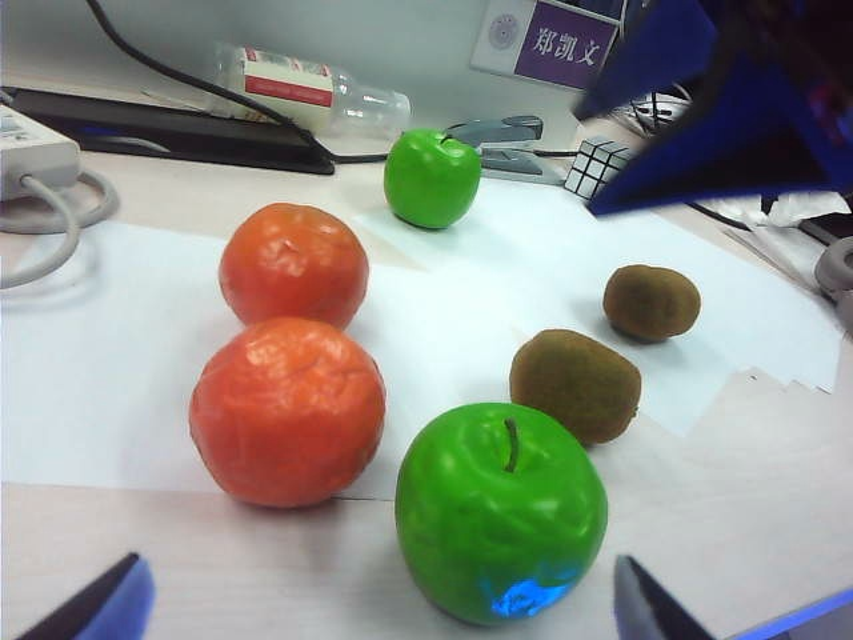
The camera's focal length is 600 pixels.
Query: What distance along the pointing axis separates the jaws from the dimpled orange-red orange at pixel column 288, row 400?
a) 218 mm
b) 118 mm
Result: b)
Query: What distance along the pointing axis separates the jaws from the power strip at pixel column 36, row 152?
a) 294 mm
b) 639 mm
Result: a)
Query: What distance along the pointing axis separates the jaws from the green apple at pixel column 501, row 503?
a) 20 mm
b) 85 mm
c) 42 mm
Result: b)
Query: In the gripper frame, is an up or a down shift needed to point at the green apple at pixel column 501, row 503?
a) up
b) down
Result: b)
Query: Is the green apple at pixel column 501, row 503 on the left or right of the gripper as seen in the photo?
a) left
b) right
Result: b)
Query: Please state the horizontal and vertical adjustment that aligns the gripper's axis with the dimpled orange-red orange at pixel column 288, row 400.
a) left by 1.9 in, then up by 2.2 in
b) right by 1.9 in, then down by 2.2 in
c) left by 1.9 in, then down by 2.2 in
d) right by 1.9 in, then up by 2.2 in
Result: c)
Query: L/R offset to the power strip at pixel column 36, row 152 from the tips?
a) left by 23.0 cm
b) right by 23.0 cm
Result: a)
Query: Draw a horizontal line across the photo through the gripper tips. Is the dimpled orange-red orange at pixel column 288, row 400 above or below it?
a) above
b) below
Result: a)
